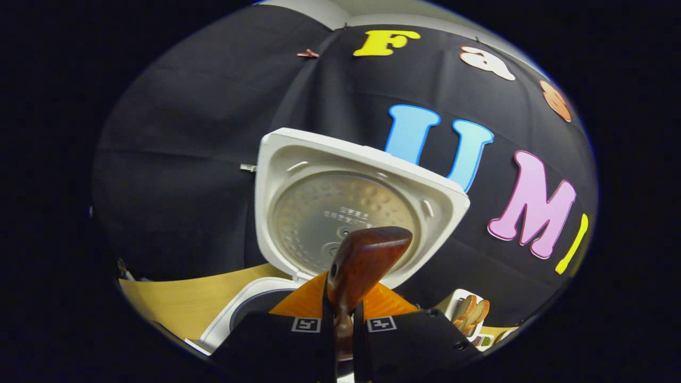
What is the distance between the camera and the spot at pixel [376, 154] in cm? 15.8
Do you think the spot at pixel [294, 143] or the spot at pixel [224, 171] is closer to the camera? spot at pixel [294, 143]
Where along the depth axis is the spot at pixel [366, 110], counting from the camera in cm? 48.2
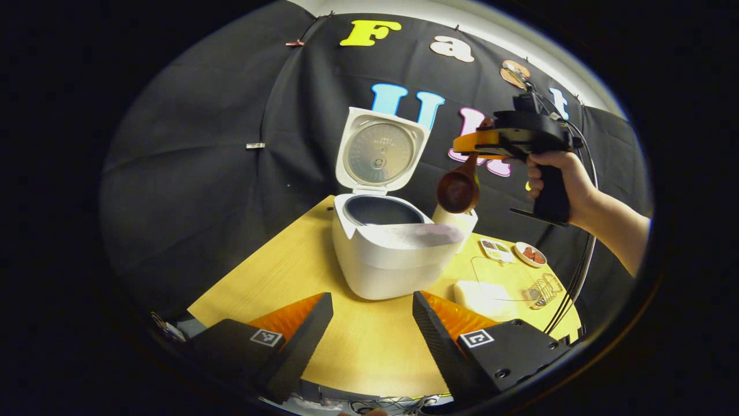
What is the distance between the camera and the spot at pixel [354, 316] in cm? 31.0
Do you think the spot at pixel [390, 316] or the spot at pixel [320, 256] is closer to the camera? spot at pixel [390, 316]
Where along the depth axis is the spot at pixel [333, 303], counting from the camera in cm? 33.1
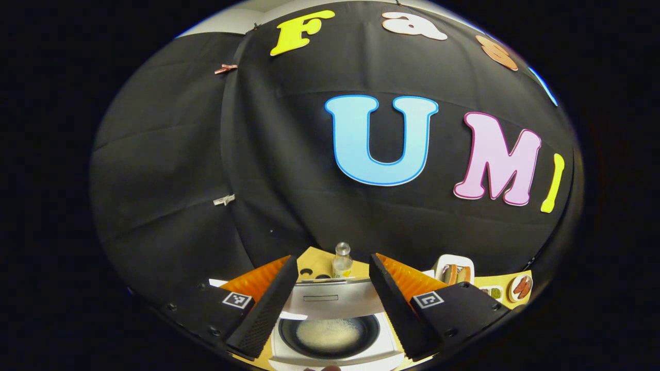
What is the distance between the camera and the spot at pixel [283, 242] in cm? 74.3
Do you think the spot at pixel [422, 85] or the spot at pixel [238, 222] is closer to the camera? spot at pixel [422, 85]
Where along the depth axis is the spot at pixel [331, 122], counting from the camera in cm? 46.4
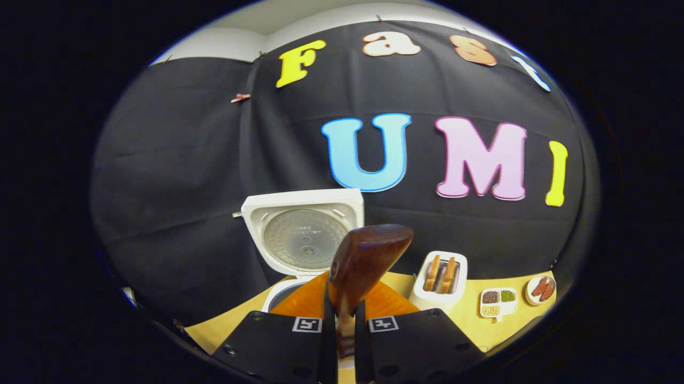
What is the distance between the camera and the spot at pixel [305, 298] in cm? 8.9
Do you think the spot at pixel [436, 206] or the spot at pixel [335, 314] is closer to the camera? spot at pixel [335, 314]
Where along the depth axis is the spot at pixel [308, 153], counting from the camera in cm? 65.2
